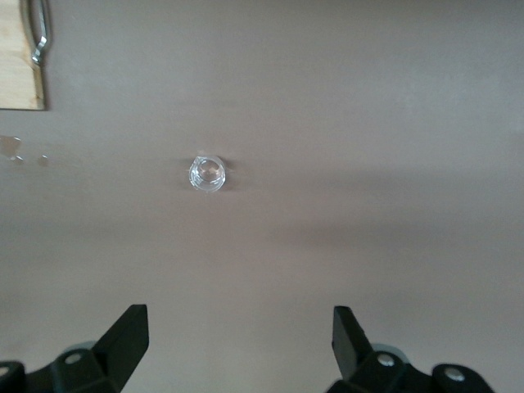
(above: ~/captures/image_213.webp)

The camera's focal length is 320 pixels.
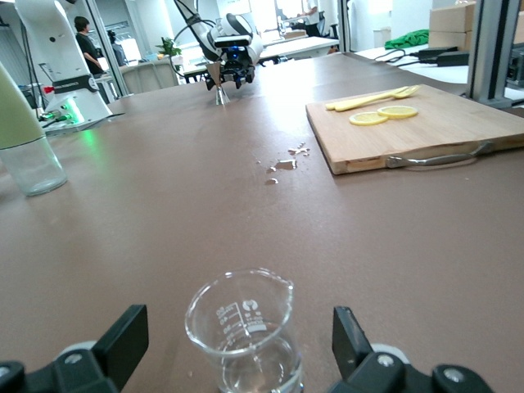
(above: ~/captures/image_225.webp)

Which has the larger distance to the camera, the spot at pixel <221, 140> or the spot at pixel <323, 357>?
spot at pixel <221, 140>
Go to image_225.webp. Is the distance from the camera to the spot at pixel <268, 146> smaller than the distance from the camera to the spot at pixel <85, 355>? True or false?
false
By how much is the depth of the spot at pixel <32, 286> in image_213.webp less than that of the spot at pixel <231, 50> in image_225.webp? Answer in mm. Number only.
428
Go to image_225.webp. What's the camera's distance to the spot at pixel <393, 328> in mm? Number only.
185
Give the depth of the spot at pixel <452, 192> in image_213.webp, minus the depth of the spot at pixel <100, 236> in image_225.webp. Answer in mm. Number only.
163
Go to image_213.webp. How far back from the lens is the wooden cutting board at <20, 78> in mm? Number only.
433
